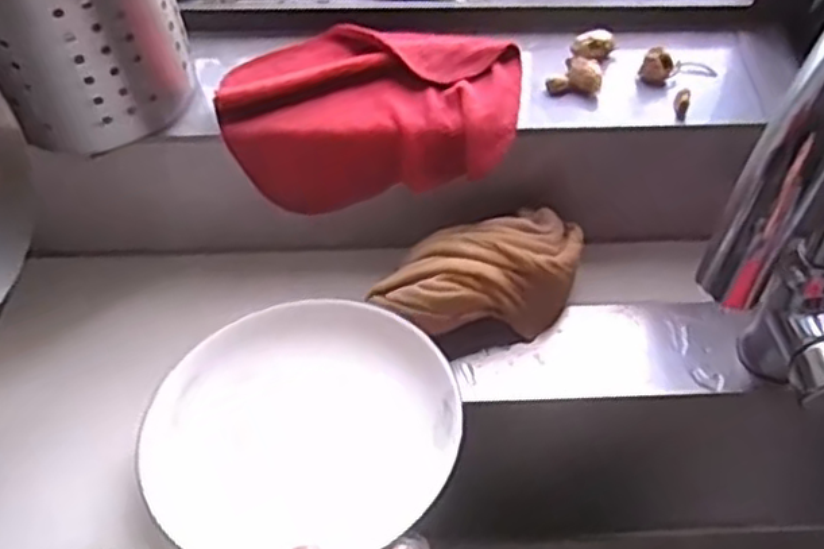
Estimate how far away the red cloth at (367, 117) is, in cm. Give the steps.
Edges: (221, 137), (522, 68)
Physical size ≈ 21.0 cm
Apparent size = sqrt((522 - 221)^2 + (137 - 68)^2) = 309 px
Focal length ≈ 860 px
Depth = focal length * physical size / apparent size = 860 * 21.0 / 309 = 58.4 cm
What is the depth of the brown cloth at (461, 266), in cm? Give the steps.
Edges: (369, 290), (572, 290)
Physical size ≈ 13.6 cm
Apparent size = 572 - 369 = 203 px
Depth = focal length * physical size / apparent size = 860 * 13.6 / 203 = 57.6 cm
